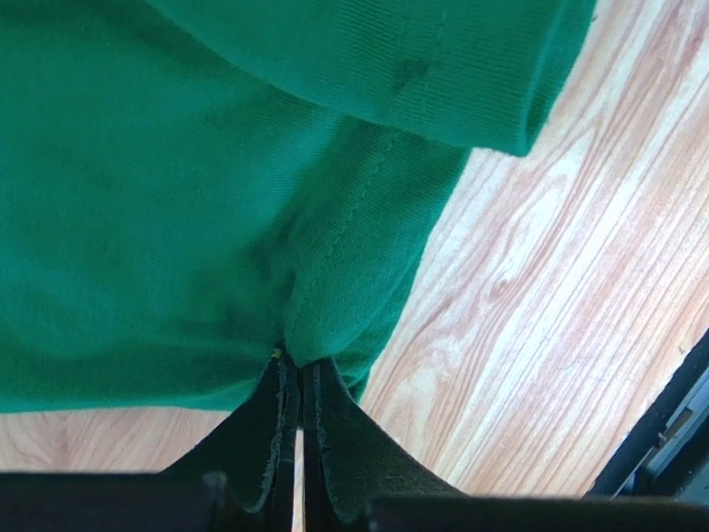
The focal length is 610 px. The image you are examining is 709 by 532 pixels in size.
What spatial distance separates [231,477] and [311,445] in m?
0.018

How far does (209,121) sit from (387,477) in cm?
7.1

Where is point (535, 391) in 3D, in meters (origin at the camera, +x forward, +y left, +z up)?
(0.183, -0.052, -0.037)

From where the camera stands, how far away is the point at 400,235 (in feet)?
0.425

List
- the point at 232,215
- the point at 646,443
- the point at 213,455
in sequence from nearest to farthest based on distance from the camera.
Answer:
the point at 213,455
the point at 232,215
the point at 646,443

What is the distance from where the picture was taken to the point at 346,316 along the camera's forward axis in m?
0.133

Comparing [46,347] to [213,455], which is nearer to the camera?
[213,455]

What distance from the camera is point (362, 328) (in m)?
0.138

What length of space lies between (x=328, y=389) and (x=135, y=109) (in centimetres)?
6.2

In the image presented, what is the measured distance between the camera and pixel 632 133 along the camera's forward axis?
14.7 cm

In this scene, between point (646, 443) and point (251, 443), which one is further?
point (646, 443)

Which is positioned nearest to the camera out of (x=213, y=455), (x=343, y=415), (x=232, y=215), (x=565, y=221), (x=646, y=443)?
(x=213, y=455)

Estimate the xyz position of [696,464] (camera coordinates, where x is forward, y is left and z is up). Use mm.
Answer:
(226, -122, -71)

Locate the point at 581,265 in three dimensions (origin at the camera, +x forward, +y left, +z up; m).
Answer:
(0.163, -0.058, 0.000)

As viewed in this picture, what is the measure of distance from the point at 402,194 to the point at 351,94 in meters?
0.027

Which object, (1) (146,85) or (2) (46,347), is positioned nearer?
(1) (146,85)

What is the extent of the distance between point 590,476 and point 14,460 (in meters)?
0.180

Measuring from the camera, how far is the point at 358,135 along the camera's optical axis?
0.122 m

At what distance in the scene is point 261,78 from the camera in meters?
0.107

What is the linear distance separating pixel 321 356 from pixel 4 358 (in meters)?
0.069

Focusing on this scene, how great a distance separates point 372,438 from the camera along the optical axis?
92 mm

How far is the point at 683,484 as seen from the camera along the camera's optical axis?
229 mm

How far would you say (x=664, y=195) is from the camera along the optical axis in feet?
0.520
